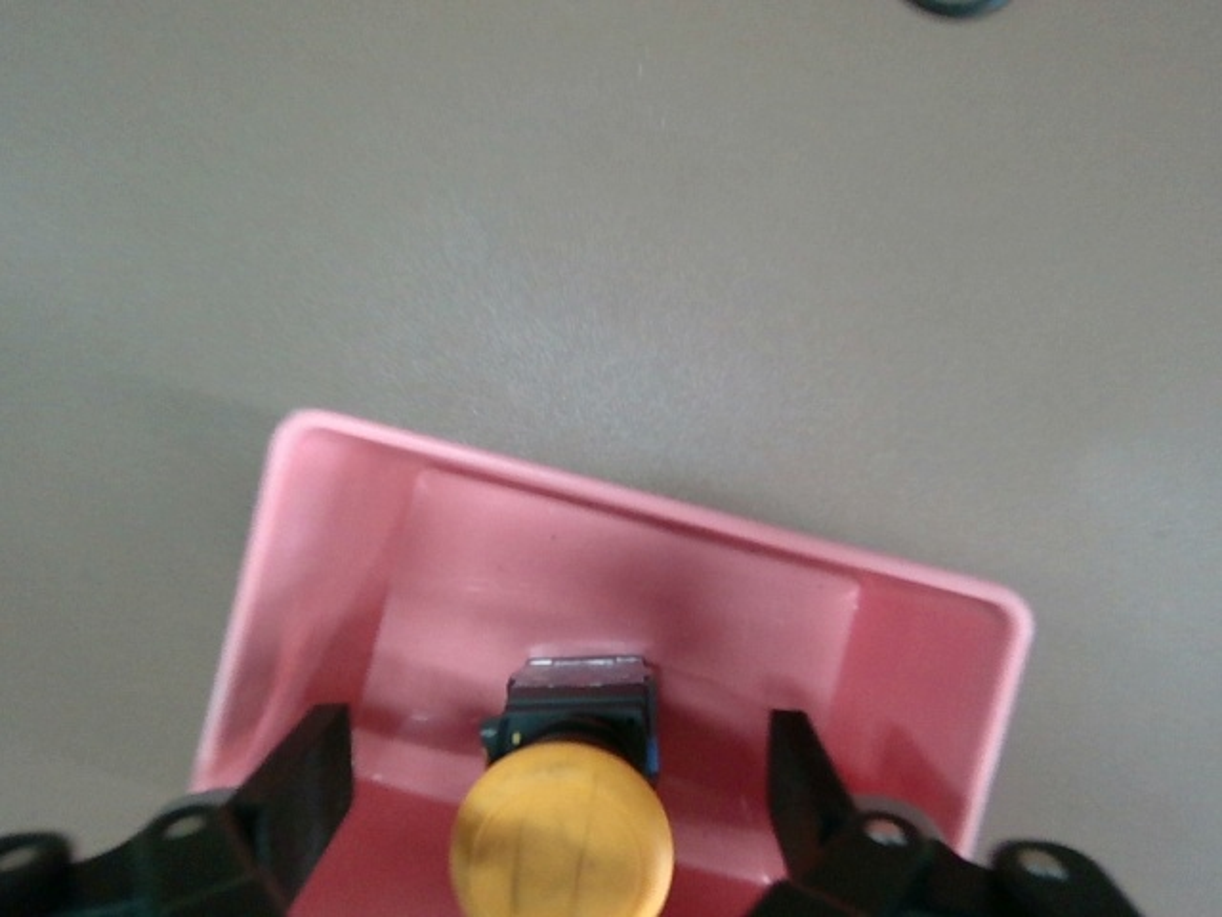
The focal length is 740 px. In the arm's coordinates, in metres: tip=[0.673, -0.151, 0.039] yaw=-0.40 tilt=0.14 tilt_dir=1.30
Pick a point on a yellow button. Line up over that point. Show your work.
Yellow button: at (562, 833)
Spot straight below the gripper: (567, 730)
Error right in the picture ≈ 0.002 m
Error up in the picture ≈ -0.005 m
Picture right, in the arm's axes = (cos(yaw), sin(yaw)) = (cos(-0.40), sin(-0.40)) = (0.921, -0.389)
Picture up, in the arm's axes = (-sin(yaw), cos(yaw)) = (0.389, 0.921)
Move = error right × picture right + error up × picture up = 0.002 × (0.921, -0.389) + (-0.005) × (0.389, 0.921) = (0.000, -0.005) m
Goal = tip + move = (0.673, -0.151) + (0.000, -0.005) = (0.673, -0.156) m
Length of the move = √(0.000² + (-0.005)²) = 0.005 m
Lined up before the move (within 0.02 m)? 0.005 < 0.02, so yes
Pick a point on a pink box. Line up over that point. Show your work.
Pink box: at (955, 631)
Spot straight below the gripper: (567, 730)
Error right in the picture ≈ 0.087 m
Error up in the picture ≈ 0.021 m
Picture right, in the arm's axes = (cos(yaw), sin(yaw)) = (cos(-0.40), sin(-0.40)) = (0.921, -0.389)
Picture up, in the arm's axes = (-sin(yaw), cos(yaw)) = (0.389, 0.921)
Move = error right × picture right + error up × picture up = 0.087 × (0.921, -0.389) + 0.021 × (0.389, 0.921) = (0.088, -0.015) m
Goal = tip + move = (0.673, -0.151) + (0.088, -0.015) = (0.761, -0.166) m
Length of the move = √(0.088² + (-0.015)²) = 0.089 m
Lined up before the move (within 0.02 m)? 0.089 ≥ 0.02, so no
